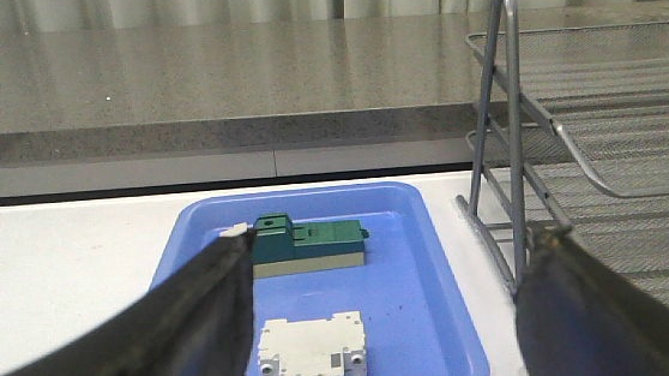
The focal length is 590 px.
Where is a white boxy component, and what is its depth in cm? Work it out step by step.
Pixel: (311, 356)
Endpoints: (259, 367), (365, 356)
Size in the image = √((365 − 259)² + (367 − 356)²) = 107 px
True size ≈ 7.5 cm
Distance from the camera = focal length × true size / size in the image = 590 × 7.5 / 107 = 41.4 cm
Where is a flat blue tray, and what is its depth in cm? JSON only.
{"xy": [448, 292], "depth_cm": 49.2}
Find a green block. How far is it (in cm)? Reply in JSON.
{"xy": [305, 242], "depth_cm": 55.7}
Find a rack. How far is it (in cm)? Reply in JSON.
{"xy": [625, 112], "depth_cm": 53.1}
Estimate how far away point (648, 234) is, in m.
0.579
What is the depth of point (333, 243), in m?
0.558
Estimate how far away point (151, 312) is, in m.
0.076
